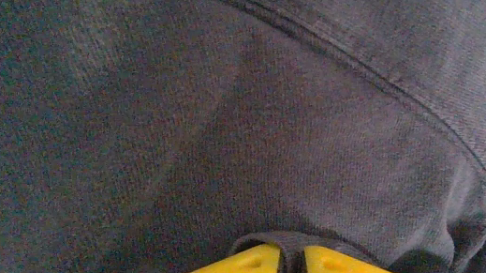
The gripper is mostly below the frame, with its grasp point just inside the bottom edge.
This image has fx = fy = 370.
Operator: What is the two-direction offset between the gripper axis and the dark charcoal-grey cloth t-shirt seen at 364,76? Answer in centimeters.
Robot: 1.8cm to the right, 4.3cm up
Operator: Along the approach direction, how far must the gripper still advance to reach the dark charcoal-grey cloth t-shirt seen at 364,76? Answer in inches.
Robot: 0.8in
